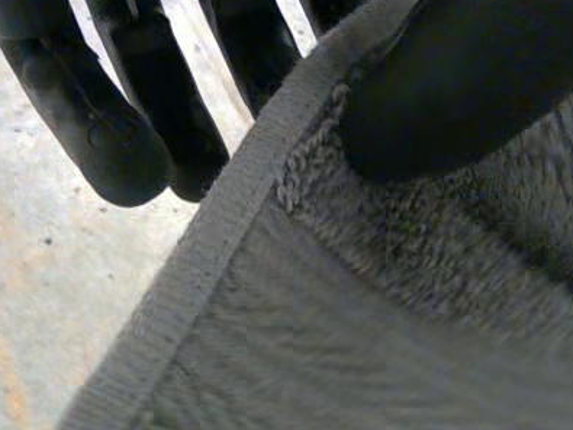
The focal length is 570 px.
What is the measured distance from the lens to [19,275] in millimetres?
612

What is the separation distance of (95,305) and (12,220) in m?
0.149

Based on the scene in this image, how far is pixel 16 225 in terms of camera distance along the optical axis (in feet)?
2.092

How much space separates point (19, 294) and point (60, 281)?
0.043 m

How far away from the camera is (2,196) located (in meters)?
0.656

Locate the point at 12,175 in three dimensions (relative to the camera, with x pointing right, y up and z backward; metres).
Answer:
(-0.321, 0.047, -0.668)

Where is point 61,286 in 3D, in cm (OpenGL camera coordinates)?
(-23.7, -7.6, -60.4)

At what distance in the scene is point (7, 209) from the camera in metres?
0.648

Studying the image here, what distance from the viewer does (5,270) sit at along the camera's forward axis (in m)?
0.614

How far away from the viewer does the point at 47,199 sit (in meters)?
0.651

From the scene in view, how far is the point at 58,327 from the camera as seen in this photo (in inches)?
23.01

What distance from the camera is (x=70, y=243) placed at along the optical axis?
62.6 centimetres

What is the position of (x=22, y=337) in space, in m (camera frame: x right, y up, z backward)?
(-0.268, -0.124, -0.581)

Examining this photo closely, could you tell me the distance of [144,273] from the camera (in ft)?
1.983
